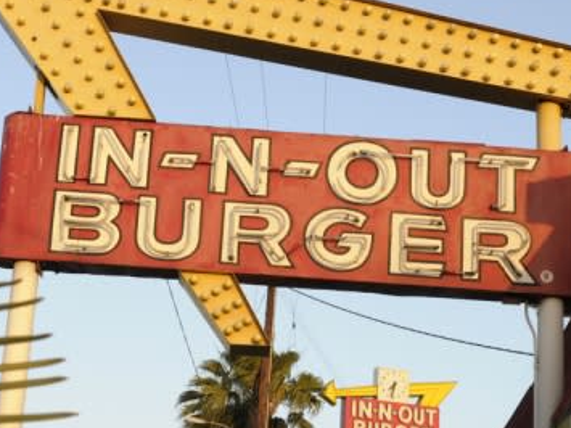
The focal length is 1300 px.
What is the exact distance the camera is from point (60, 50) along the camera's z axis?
10467mm

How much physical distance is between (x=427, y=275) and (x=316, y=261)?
86 centimetres

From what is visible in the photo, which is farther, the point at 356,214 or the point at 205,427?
the point at 205,427

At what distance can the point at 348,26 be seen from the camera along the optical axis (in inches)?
416

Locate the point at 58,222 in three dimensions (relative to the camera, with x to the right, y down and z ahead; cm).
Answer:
(-176, 7, 1008)

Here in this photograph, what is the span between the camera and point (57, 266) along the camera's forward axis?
10.2m

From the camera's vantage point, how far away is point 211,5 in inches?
413

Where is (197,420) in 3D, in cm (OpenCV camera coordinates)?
(-235, 548, 3452)

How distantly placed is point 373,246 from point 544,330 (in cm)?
145

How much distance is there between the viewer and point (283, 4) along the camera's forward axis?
10567 mm

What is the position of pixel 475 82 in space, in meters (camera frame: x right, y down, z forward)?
(1.52, -1.05, 10.49)

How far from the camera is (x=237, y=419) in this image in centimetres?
3682

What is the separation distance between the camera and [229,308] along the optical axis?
33.3 feet

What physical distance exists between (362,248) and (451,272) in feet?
2.31

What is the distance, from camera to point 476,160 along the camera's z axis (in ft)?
33.9

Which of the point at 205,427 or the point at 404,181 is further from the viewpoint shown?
the point at 205,427

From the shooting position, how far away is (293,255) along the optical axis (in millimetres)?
10065

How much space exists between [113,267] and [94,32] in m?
1.94

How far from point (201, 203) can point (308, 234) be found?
0.86 m

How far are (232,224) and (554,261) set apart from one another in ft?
8.21
